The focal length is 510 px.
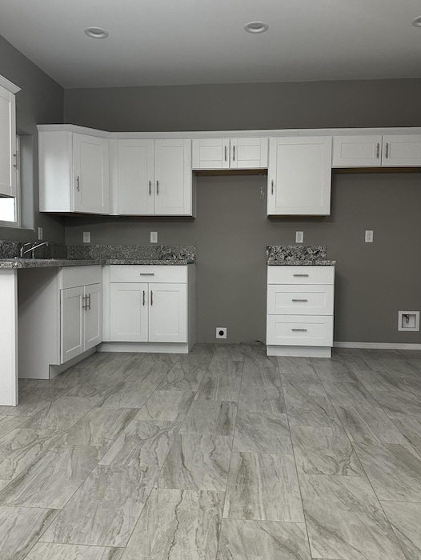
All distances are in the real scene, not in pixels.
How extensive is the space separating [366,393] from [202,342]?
2.14 metres

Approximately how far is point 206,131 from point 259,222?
101 cm

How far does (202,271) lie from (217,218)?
1.81 ft

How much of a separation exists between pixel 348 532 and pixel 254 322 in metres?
3.53

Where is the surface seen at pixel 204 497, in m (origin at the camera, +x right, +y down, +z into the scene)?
(-0.02, 0.80, 1.90)

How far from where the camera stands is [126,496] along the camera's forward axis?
190cm

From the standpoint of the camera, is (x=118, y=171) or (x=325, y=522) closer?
(x=325, y=522)

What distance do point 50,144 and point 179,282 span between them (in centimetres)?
171

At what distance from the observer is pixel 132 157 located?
4.83 metres

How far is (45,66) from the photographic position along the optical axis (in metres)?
4.63

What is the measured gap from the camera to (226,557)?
1518 mm

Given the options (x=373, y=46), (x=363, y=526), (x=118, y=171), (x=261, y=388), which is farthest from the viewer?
(x=118, y=171)

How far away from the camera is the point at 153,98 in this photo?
5.15 metres

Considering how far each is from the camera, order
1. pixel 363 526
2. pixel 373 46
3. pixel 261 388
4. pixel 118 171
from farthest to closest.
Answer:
1. pixel 118 171
2. pixel 373 46
3. pixel 261 388
4. pixel 363 526

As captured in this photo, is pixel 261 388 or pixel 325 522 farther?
pixel 261 388

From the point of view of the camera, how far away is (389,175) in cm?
493

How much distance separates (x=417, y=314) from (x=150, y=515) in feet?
12.8

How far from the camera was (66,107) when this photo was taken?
5.28 metres

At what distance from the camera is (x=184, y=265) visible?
4.57 meters

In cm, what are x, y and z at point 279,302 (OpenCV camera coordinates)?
(61, 20, 451)

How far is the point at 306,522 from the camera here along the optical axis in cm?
172

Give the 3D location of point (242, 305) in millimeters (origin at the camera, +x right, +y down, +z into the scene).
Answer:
(326, 253, 5168)
